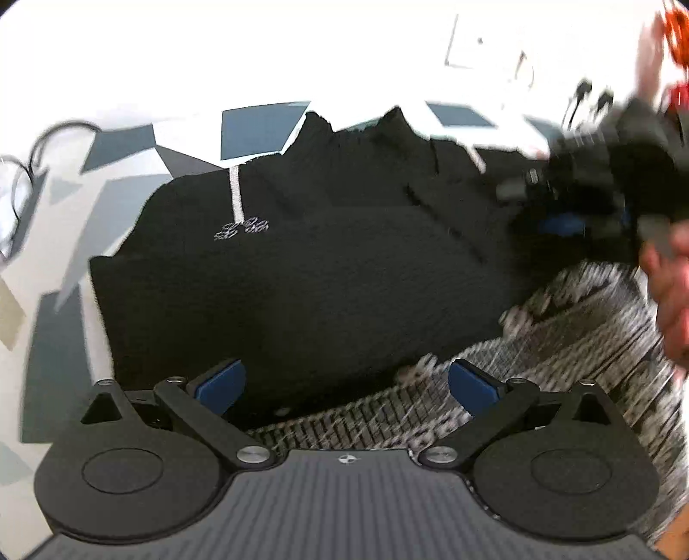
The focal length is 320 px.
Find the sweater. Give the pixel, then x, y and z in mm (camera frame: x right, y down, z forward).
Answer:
[302,267], at (-30, -9, 198)

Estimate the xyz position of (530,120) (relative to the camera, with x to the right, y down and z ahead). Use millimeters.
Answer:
(276, -247, 391)

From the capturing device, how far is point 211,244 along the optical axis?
0.666 ft

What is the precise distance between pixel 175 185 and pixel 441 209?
211 mm

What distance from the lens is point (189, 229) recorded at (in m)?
0.209

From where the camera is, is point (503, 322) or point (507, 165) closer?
point (503, 322)

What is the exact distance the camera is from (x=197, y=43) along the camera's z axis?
0.266m

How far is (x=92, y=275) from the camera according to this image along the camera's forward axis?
17.2cm

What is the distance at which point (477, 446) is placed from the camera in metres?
0.062

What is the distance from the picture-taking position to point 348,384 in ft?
0.543

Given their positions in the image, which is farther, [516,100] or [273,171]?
[516,100]

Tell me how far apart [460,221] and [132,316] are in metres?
0.239

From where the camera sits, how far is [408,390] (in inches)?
6.83

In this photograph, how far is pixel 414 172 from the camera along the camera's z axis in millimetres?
275

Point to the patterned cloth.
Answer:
(56, 328)

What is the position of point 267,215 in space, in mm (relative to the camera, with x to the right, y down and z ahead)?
(-61, -49, 230)

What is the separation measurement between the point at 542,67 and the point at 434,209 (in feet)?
1.072

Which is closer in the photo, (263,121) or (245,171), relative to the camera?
(245,171)

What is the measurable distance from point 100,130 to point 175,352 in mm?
366
